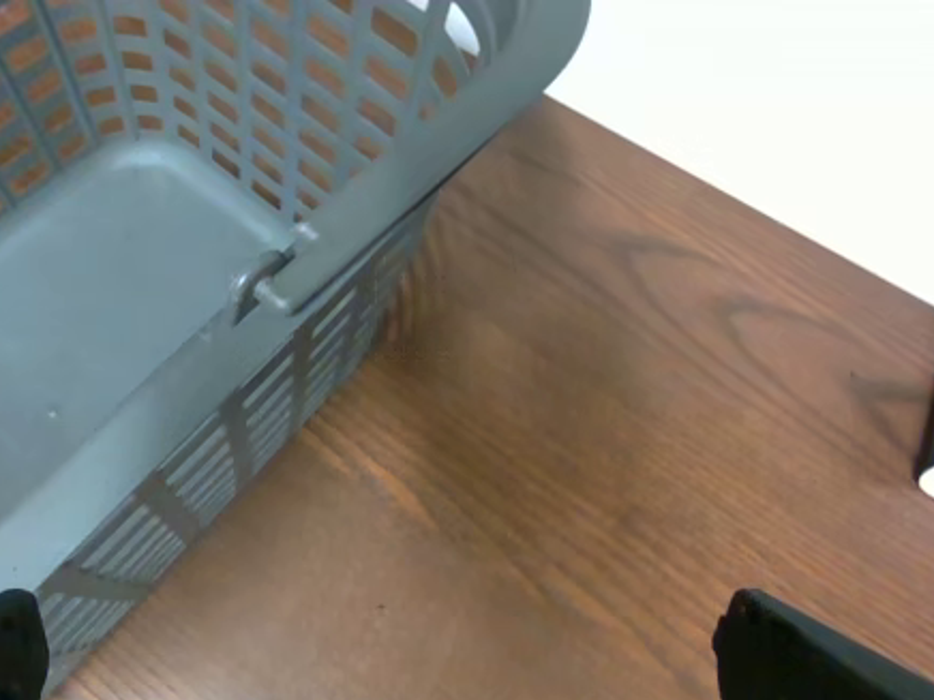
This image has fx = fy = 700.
left/right shift for the grey basket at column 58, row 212 (centimetres): left: 21
axial distance tip to the grey basket (centimetres): 38
